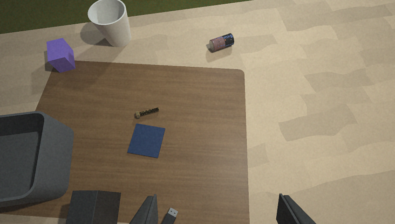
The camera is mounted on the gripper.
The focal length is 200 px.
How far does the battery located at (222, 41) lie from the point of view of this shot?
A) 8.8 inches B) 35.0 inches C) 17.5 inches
C
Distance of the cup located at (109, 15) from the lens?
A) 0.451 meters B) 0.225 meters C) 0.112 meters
A
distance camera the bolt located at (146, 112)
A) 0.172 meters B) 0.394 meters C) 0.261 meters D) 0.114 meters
B
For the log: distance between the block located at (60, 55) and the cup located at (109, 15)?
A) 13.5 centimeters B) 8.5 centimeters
A
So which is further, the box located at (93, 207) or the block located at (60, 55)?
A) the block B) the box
A
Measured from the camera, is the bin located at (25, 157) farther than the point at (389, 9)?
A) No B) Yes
A
